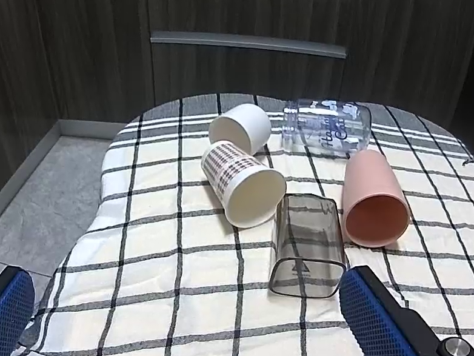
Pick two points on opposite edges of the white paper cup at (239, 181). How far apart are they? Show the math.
True span ≈ 6.1 cm
Endpoints: (223, 208), (254, 159)
Apparent span = √((254 - 223)² + (208 - 159)²) = 58 px
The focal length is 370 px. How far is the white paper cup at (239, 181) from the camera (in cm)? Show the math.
Depth = focal length × true span / apparent span = 370 × 6.1 / 58 = 38.9 cm
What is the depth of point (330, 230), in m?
0.333
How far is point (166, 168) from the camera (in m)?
0.495
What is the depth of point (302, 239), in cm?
32.3
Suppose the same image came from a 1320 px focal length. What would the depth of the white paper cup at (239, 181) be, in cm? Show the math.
Depth = focal length × true span / apparent span = 1320 × 6.1 / 58 = 138.8 cm
